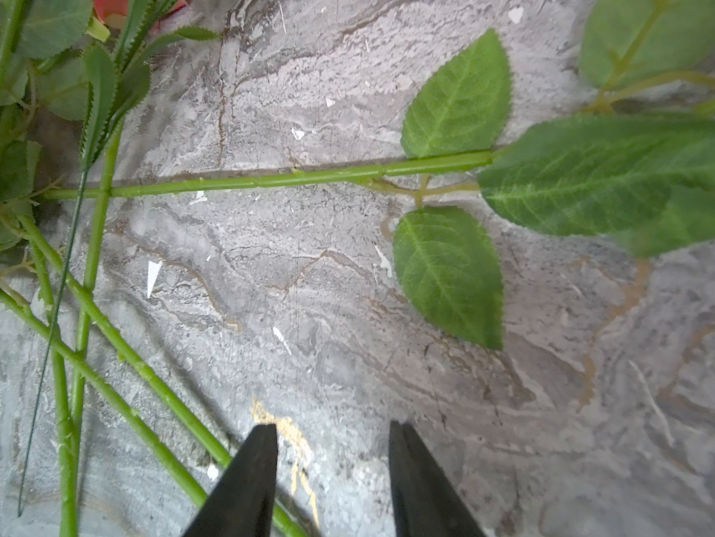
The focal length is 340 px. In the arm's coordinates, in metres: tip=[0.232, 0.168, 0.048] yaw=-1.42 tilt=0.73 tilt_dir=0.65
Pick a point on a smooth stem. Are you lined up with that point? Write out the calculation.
Smooth stem: pixel (285, 523)
Spot straight below the gripper: (379, 403)
Error right in the image ≈ -0.037 m
Error up in the image ≈ -0.044 m
Image right, in the arm's axes = (cos(yaw), sin(yaw)) = (cos(-1.42), sin(-1.42)) = (0.150, -0.989)
Image up, in the arm's axes = (-sin(yaw), cos(yaw)) = (0.989, 0.150)
Move = error right × image right + error up × image up = -0.037 × (0.150, -0.989) + (-0.044) × (0.989, 0.150) = (-0.049, 0.030) m
Goal = tip + move = (0.232, 0.168) + (-0.049, 0.030) = (0.183, 0.198) m
Distance to move = √((-0.049)² + 0.030²) = 0.057 m
Lined up (within 0.02 m)? 0.057 ≥ 0.02, so no
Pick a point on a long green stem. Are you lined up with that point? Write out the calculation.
Long green stem: pixel (64, 419)
Spot straight below the gripper: (379, 403)
Error right in the image ≈ -0.164 m
Error up in the image ≈ -0.022 m
Image right, in the arm's axes = (cos(yaw), sin(yaw)) = (cos(-1.42), sin(-1.42)) = (0.150, -0.989)
Image up, in the arm's axes = (-sin(yaw), cos(yaw)) = (0.989, 0.150)
Move = error right × image right + error up × image up = -0.164 × (0.150, -0.989) + (-0.022) × (0.989, 0.150) = (-0.046, 0.159) m
Goal = tip + move = (0.232, 0.168) + (-0.046, 0.159) = (0.186, 0.327) m
Distance to move = √((-0.046)² + 0.159²) = 0.166 m
Lined up (within 0.02 m)? 0.166 ≥ 0.02, so no
